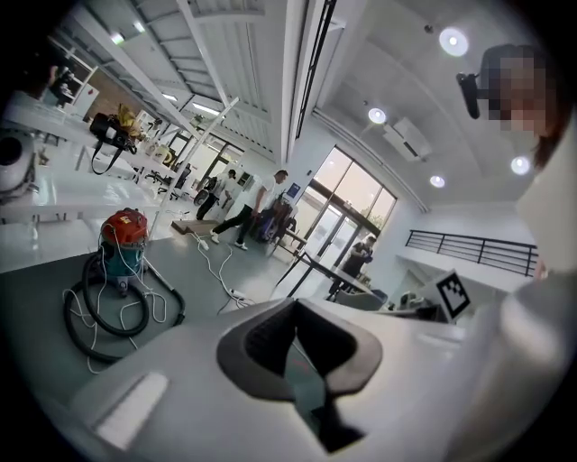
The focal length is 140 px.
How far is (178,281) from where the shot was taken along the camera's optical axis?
0.938 m

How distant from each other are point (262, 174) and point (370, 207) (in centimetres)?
435.8

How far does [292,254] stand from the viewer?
4.690 metres

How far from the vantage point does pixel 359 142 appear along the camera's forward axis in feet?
13.514

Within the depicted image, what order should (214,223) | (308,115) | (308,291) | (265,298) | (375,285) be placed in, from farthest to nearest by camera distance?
1. (375,285)
2. (308,115)
3. (214,223)
4. (308,291)
5. (265,298)

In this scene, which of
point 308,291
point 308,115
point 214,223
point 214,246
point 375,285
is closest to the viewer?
point 214,246

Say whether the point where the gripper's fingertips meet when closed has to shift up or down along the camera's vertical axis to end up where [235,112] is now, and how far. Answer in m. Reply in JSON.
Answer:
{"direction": "up", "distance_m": 3.235}

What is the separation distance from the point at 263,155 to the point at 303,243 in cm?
325.8

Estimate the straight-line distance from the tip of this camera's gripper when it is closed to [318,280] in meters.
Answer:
4.238

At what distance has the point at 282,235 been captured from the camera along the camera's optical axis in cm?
419.6

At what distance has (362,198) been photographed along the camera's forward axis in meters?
4.980

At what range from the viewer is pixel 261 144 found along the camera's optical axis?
4.185 meters

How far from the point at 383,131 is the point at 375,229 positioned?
3.840 m

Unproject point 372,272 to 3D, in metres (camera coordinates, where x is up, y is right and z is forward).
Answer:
(-1.667, 3.277, 4.906)

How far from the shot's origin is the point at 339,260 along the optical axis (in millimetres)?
5077

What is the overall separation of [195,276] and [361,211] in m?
5.479

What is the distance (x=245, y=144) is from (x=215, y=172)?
1.552 meters

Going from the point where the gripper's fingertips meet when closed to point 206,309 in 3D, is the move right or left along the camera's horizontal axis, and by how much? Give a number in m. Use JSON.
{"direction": "left", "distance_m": 0.682}

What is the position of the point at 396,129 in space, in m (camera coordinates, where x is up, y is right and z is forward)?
(3.216, 3.302, 3.048)

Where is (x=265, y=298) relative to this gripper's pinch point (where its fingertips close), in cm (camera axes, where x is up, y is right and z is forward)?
(-78.7, -33.5, 146.6)

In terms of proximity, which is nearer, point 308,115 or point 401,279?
point 308,115

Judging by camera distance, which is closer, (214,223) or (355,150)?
(214,223)

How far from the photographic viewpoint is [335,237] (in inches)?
197.61

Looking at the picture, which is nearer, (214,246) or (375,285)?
(214,246)

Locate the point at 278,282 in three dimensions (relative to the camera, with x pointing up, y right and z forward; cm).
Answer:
(-82.4, -21.6, 206.5)

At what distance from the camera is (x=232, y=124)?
355.5 centimetres

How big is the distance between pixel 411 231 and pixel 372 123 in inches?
188.21
